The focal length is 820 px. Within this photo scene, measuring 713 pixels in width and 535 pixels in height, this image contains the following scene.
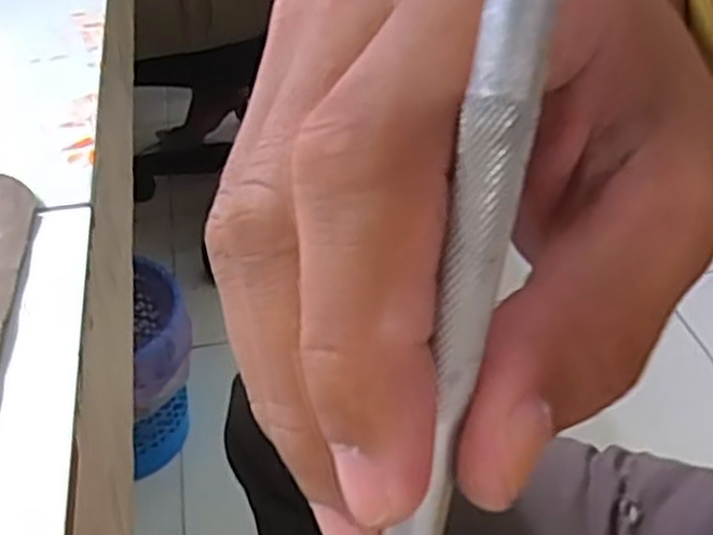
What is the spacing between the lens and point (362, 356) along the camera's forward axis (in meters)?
0.095

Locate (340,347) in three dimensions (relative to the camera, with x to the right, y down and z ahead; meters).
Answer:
(-0.002, 0.009, 0.096)

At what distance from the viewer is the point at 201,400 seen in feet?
4.269

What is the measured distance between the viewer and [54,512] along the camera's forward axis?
182 millimetres

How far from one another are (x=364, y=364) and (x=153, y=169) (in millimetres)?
1572

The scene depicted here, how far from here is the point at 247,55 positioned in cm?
128.7

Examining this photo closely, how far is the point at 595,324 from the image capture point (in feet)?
0.372

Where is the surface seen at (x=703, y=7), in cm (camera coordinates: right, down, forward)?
(12.6, -9.6, 32.7)

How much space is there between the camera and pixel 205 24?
1.155 meters

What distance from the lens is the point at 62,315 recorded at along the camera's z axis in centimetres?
23.7

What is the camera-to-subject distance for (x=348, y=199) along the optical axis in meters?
0.093

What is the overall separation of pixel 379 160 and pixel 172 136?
1822mm

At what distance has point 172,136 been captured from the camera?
72.47 inches

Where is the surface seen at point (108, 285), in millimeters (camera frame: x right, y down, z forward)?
(-95, 7, 304)
